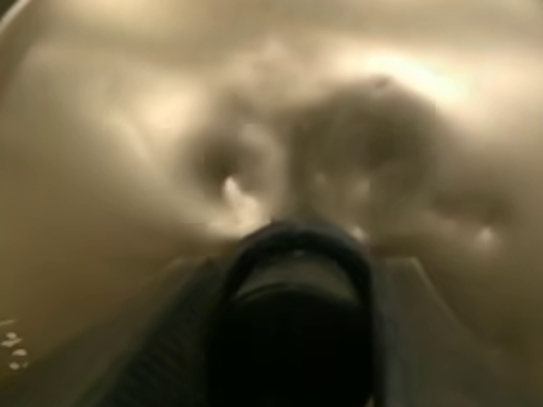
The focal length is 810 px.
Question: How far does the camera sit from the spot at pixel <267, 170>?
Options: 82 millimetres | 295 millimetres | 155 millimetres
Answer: 155 millimetres

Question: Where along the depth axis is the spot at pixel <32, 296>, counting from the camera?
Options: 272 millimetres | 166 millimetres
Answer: 166 millimetres

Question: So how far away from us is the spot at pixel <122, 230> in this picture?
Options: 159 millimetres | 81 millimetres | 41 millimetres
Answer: 159 millimetres

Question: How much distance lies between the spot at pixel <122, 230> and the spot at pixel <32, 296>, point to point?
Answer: 23 millimetres

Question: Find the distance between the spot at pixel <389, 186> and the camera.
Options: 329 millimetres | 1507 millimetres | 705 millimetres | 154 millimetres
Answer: 154 millimetres

